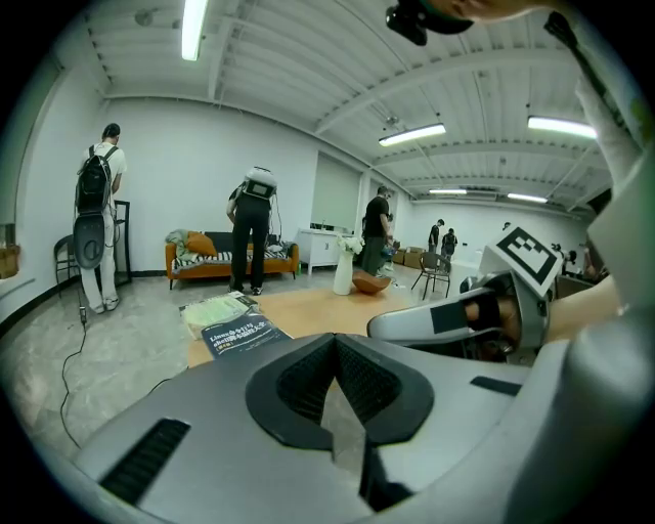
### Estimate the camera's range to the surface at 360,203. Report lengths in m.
Roughly 3.825 metres from the viewpoint.

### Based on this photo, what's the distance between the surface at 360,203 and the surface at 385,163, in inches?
Looks like 45.6 inches.

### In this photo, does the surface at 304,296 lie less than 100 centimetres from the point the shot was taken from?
yes

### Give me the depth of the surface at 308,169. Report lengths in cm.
It's 270.5 centimetres away.

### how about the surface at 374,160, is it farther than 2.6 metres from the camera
yes

